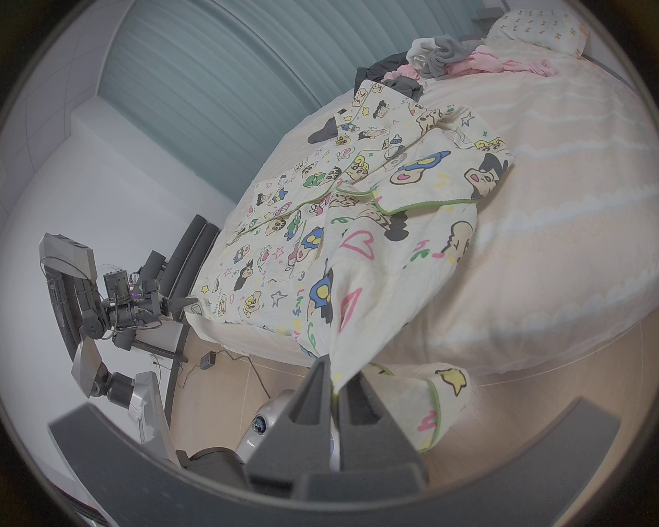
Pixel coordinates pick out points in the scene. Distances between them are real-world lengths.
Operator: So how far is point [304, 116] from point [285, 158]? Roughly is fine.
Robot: 108 centimetres
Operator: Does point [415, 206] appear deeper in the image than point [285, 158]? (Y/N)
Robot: N
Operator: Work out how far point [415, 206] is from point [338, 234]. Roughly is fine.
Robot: 6 centimetres
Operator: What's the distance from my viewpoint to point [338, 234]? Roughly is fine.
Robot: 15 centimetres
